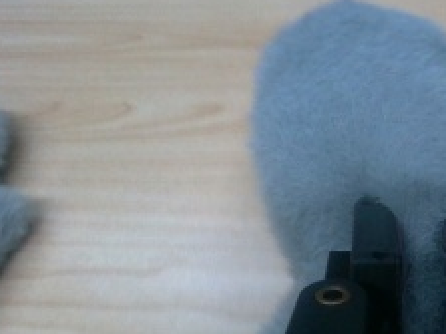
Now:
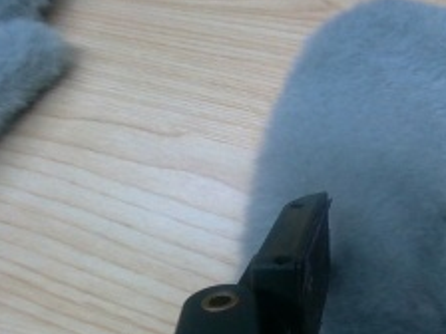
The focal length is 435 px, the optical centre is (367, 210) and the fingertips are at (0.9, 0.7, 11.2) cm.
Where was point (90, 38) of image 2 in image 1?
[52, 187]
